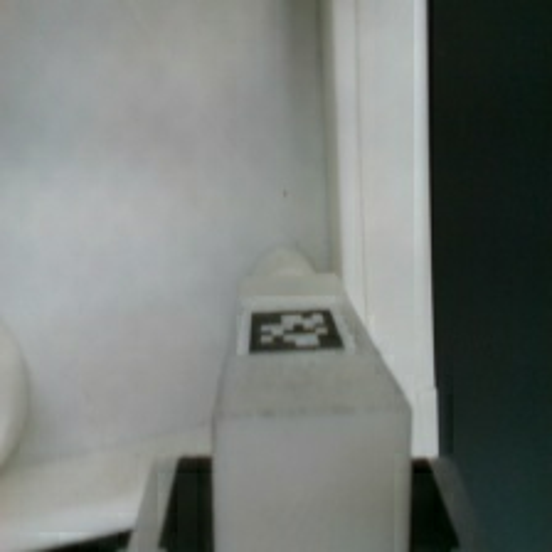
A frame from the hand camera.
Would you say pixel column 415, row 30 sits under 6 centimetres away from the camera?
no

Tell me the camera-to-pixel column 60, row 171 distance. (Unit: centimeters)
~14.3 centimetres

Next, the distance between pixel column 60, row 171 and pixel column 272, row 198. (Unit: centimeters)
~7.8 centimetres

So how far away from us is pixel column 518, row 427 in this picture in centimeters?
~15.8 centimetres

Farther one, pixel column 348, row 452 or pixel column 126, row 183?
pixel column 126, row 183

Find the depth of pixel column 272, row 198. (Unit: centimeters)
~14.6 centimetres

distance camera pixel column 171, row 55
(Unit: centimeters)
~14.0 centimetres

